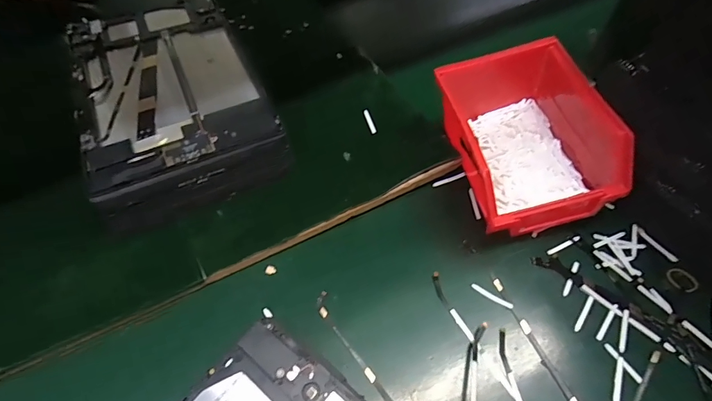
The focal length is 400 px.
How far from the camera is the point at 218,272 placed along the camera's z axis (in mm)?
301

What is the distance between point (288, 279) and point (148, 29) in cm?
30.8

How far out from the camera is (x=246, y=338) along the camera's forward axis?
0.839ft

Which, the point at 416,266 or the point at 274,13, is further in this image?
the point at 274,13

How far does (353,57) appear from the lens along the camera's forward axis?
452mm

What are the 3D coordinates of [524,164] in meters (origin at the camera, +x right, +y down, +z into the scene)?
(0.144, -0.031, 0.345)

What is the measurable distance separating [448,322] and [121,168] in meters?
0.27

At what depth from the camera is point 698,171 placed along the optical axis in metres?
0.27

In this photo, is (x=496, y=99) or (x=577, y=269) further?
(x=496, y=99)

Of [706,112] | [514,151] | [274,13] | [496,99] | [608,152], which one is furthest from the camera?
[274,13]

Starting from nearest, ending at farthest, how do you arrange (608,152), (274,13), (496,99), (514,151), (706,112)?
(706,112) → (608,152) → (514,151) → (496,99) → (274,13)

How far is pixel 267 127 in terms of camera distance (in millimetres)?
328

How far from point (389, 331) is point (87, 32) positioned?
1.373 ft

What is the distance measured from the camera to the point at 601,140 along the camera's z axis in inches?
12.02

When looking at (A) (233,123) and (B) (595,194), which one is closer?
(B) (595,194)

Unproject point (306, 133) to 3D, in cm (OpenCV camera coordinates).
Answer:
(-4.5, -6.1, 36.9)

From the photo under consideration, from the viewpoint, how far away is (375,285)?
0.30 m

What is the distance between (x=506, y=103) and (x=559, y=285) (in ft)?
0.59

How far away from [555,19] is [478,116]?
0.43 meters

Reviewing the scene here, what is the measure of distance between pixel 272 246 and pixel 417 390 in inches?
5.80

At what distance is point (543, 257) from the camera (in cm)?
31.9

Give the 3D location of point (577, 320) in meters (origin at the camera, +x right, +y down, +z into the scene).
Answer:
(0.159, 0.086, 0.291)

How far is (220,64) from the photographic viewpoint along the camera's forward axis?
1.268ft
